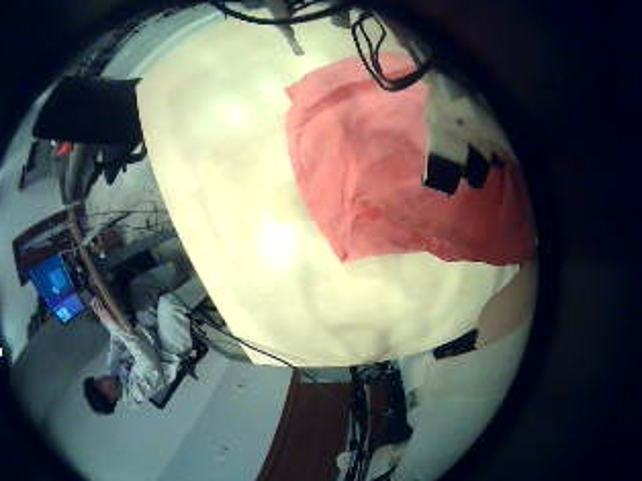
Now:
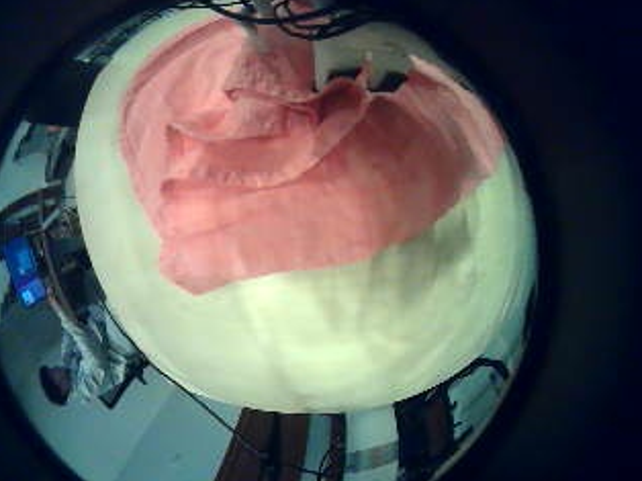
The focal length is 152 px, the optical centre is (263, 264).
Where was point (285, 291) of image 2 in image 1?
[380, 258]
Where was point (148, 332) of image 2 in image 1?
[261, 311]
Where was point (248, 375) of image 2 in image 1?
[345, 324]
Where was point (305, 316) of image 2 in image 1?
[388, 271]
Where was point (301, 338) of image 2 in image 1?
[385, 286]
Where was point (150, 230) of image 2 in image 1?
[298, 231]
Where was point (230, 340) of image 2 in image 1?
[342, 296]
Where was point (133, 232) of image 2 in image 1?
[279, 233]
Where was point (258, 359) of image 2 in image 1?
[357, 307]
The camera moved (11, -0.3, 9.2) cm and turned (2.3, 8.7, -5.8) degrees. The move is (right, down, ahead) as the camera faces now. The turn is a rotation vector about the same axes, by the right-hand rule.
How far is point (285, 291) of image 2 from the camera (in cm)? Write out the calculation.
Same point in image 1: (380, 258)
Lens distortion: too large to triangulate
Depth ~ 9.7 cm
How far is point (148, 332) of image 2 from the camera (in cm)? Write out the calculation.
Same point in image 1: (261, 311)
Lens distortion: too large to triangulate
Depth ~ 17.4 cm
